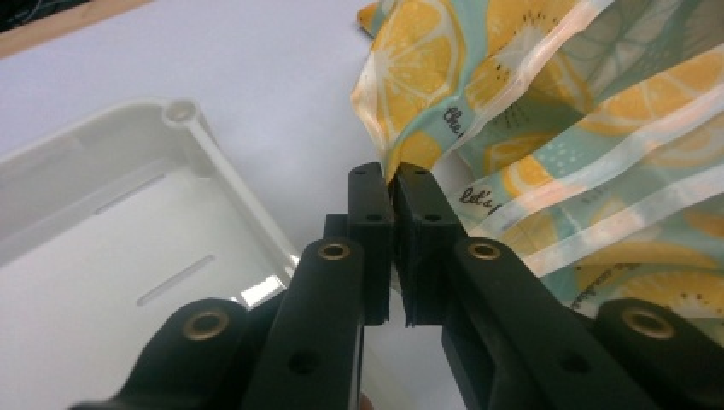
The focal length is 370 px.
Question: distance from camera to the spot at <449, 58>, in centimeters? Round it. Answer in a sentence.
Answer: In this image, the depth of the spot at <449, 58> is roughly 11 cm.

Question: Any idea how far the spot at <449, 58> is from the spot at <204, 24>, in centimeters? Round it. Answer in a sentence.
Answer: From the spot at <449, 58> to the spot at <204, 24> it is 21 cm.

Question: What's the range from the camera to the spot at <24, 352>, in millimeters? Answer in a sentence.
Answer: The camera is separated from the spot at <24, 352> by 144 mm.

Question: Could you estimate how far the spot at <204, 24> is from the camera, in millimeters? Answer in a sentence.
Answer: From the lens, the spot at <204, 24> is about 253 mm away.

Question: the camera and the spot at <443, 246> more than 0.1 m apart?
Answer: No

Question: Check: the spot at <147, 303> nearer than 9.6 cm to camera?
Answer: No

